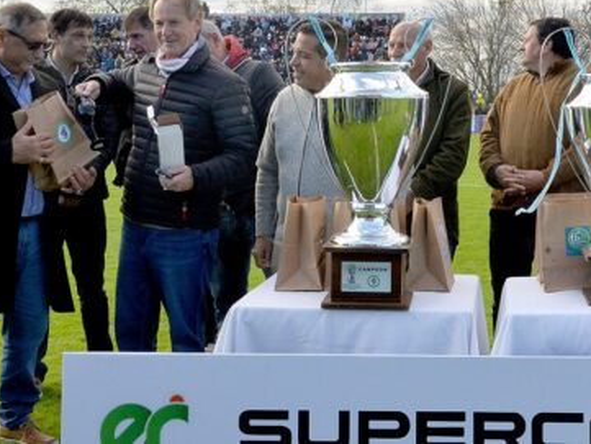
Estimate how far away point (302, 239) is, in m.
2.777
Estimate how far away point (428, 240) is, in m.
2.744
